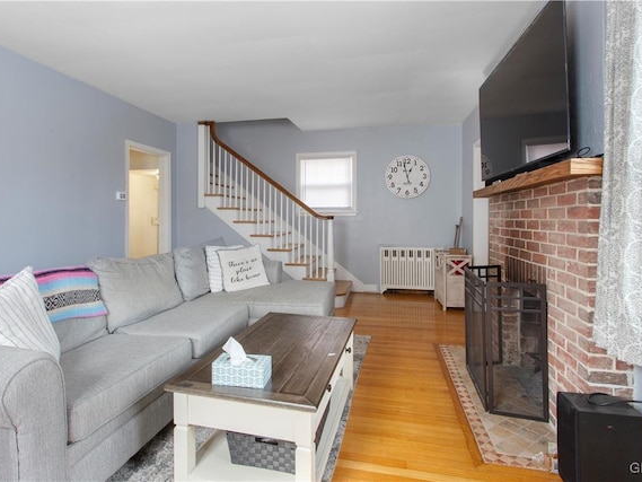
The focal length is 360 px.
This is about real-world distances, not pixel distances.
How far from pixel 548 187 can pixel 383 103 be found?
2630mm

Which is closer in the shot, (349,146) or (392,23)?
(392,23)

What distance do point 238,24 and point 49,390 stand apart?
236 centimetres

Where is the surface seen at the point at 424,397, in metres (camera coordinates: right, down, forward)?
(0.64, 0.97, 2.21)

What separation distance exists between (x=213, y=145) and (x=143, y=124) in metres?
1.05

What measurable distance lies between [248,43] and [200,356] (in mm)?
2256

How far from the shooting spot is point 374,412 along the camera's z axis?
2.04 m

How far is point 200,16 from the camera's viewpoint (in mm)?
2301

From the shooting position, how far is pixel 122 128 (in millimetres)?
3976

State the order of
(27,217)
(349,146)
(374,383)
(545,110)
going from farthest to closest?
1. (349,146)
2. (27,217)
3. (374,383)
4. (545,110)

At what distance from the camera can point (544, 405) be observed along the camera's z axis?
195 cm

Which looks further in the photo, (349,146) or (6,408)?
(349,146)

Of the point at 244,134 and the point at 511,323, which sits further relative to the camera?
the point at 244,134

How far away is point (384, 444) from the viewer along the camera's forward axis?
1753mm

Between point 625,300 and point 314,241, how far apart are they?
4.42 m

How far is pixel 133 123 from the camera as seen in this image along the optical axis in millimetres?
4161

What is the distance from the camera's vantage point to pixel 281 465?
138 centimetres

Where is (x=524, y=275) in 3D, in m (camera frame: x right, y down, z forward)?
(1.26, 0.22, 2.26)

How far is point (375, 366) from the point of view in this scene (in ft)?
8.79

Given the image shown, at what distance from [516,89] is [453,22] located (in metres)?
0.72

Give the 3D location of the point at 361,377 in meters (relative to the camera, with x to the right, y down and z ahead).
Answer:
(0.28, 0.95, 2.49)

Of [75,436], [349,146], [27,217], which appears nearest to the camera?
[75,436]

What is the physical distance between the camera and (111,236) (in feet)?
12.7
